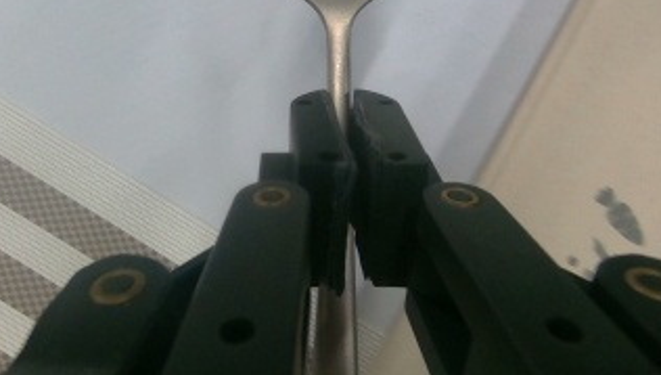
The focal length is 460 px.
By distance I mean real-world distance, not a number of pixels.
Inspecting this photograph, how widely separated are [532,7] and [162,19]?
0.122 meters

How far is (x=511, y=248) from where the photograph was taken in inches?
2.69

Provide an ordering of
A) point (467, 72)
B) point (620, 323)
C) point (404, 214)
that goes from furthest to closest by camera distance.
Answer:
point (467, 72) > point (404, 214) > point (620, 323)

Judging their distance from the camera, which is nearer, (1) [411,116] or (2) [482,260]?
(2) [482,260]

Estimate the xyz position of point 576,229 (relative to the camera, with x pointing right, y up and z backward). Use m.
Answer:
(0.076, -0.013, -0.145)

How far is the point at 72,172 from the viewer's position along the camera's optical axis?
5.16 inches

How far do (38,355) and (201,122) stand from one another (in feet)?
0.311

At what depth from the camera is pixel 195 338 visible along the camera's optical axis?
0.052m

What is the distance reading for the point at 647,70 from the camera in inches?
6.00

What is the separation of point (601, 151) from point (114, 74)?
15.6 cm

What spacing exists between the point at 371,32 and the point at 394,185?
0.262ft

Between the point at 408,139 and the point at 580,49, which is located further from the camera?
the point at 580,49

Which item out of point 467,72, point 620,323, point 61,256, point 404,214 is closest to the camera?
point 620,323

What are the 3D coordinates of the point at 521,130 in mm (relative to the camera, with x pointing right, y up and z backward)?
(61, 18, -147)

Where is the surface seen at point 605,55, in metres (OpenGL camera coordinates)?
(0.090, 0.044, -0.152)

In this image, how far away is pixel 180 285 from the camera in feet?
0.217

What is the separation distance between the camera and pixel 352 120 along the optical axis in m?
0.103

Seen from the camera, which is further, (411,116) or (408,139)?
(411,116)

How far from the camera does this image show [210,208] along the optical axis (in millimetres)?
134

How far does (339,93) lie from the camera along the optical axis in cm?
10.8

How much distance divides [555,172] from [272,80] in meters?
0.094

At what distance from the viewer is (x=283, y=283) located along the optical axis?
0.199 ft

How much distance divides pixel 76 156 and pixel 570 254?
0.154 m
